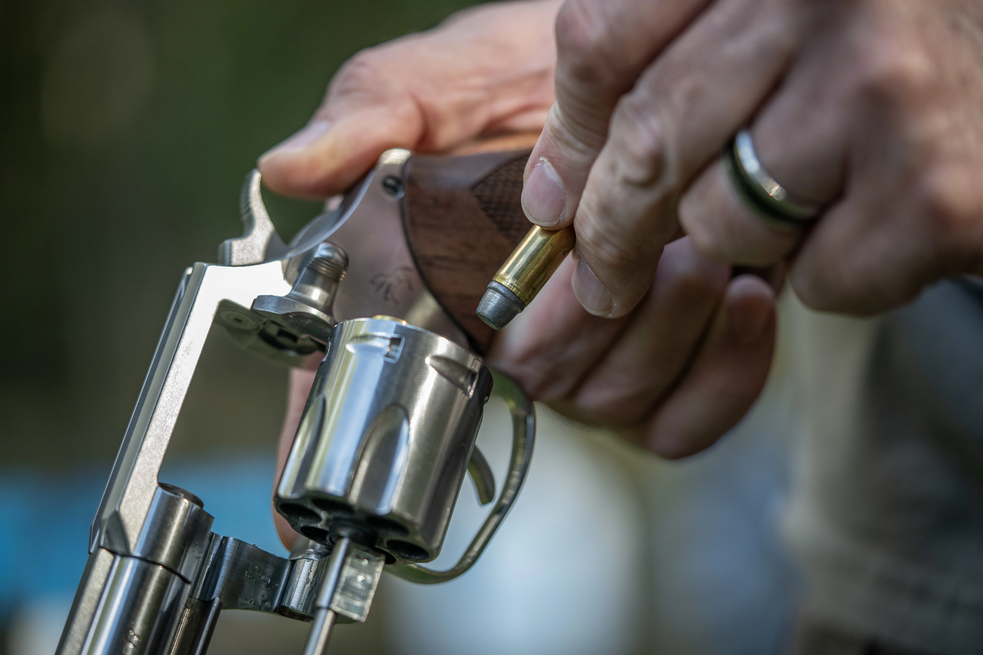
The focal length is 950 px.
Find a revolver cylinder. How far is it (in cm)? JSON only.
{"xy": [384, 439], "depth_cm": 16.8}
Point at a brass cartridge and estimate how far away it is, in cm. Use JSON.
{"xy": [524, 274], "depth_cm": 17.3}
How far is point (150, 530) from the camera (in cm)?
17.5
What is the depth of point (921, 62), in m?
0.135
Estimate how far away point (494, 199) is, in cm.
21.8
